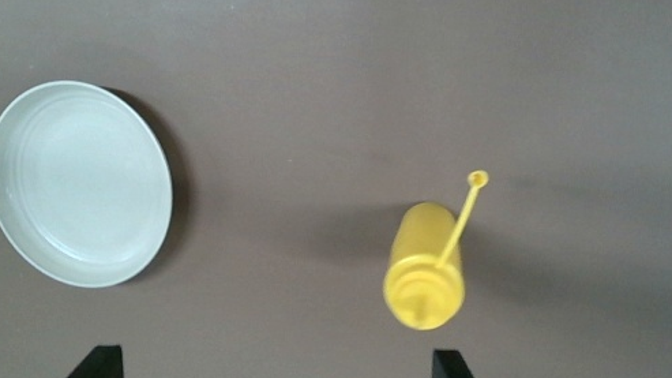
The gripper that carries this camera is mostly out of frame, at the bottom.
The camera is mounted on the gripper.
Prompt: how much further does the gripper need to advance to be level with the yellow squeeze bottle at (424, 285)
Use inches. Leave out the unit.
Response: 5.6

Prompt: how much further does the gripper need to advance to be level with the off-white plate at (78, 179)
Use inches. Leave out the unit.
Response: 14.1

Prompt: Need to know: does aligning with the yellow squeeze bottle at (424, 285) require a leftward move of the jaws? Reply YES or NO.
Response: NO

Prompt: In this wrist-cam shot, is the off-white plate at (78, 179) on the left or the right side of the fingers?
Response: left

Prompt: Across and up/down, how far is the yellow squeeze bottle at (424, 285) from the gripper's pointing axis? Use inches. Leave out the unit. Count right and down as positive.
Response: (3.0, 1.0)

